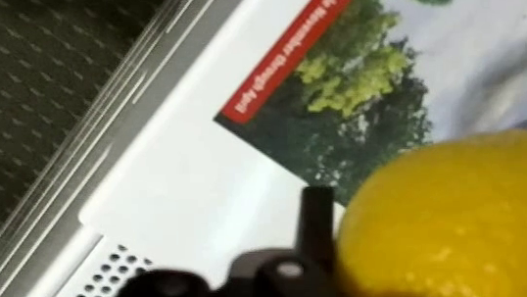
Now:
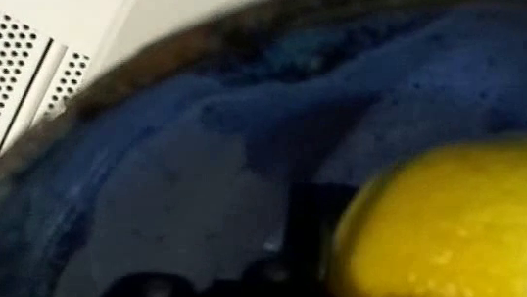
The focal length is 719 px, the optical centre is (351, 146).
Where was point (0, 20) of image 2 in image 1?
out of view
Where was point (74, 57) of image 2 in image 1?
out of view
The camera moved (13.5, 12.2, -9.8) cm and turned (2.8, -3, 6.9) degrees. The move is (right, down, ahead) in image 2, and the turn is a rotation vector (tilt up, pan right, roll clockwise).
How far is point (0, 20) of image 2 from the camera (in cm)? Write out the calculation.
In image 1: out of view, so can't triangulate
Depth ≈ 32.0 cm
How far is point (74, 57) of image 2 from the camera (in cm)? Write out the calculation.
In image 1: out of view, so can't triangulate
Depth ≈ 33.0 cm
